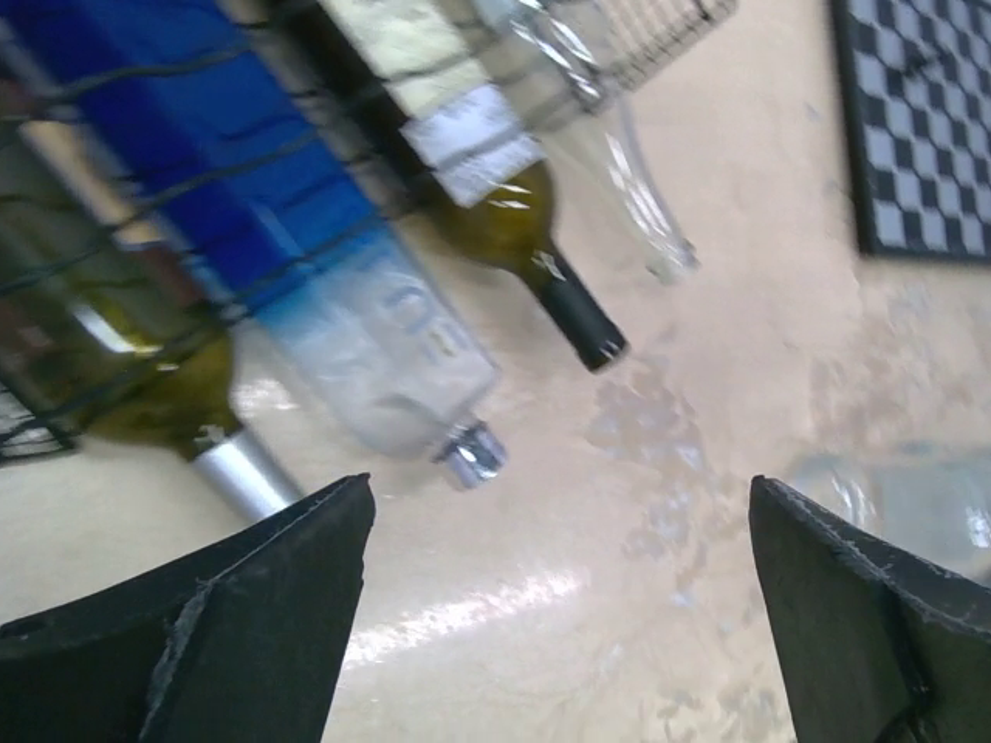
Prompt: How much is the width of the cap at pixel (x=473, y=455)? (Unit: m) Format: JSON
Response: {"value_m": 0.028}

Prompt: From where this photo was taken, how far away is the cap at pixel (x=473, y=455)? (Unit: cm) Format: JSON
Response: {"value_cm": 33.3}

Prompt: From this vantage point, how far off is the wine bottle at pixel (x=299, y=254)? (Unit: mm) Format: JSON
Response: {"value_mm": 291}

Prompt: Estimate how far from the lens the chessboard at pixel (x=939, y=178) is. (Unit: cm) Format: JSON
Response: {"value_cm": 67.1}

